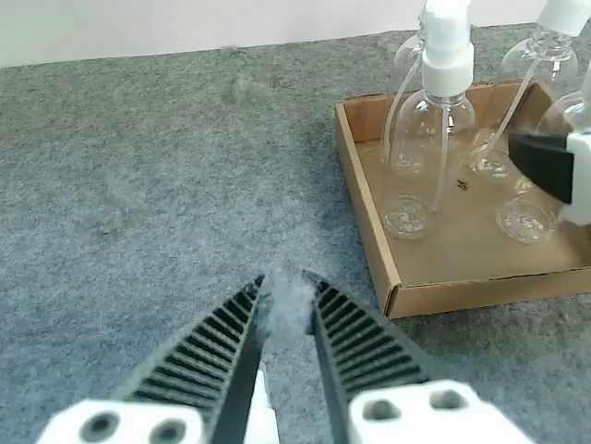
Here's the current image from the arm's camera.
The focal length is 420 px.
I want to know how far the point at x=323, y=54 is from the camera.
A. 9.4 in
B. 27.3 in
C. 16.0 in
C. 16.0 in
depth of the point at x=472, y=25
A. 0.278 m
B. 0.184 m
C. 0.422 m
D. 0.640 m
C. 0.422 m
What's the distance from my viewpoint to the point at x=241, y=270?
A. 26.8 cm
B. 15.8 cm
A. 26.8 cm
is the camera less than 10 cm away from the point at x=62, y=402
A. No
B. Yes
A. No
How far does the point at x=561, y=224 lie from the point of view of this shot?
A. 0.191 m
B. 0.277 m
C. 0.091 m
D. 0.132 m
B. 0.277 m
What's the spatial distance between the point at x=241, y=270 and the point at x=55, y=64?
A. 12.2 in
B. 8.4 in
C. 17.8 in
A. 12.2 in
